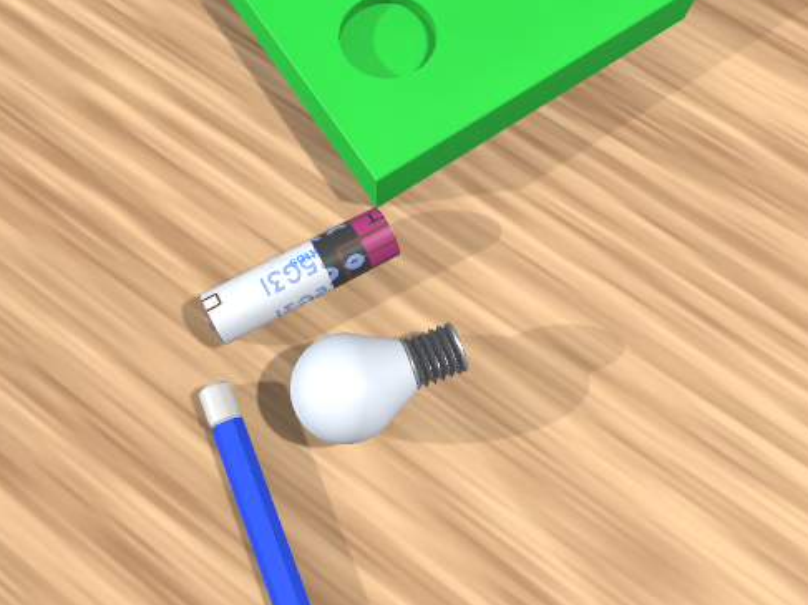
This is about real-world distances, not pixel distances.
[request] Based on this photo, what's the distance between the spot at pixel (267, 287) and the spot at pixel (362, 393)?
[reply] 0.049 meters.
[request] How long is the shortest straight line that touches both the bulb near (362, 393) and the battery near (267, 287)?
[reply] 0.016 meters.
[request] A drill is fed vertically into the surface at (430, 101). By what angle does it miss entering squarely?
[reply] 0°.
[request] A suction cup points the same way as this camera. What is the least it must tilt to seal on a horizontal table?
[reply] 15°.
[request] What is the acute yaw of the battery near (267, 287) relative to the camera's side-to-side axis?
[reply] 29°.
